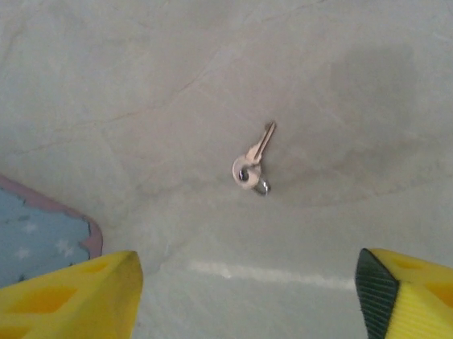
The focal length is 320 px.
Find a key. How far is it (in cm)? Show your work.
Location: (253, 156)
Endpoints: (250, 162), (275, 124)
Apparent span = √((275 - 250)² + (162 - 124)²) = 45 px
Physical span ≈ 1.9 cm
Distance from the camera = focal length × physical span / apparent span = 320 × 1.9 / 45 = 13.5 cm
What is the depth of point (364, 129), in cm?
11.6
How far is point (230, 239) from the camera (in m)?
0.146
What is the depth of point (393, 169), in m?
0.115
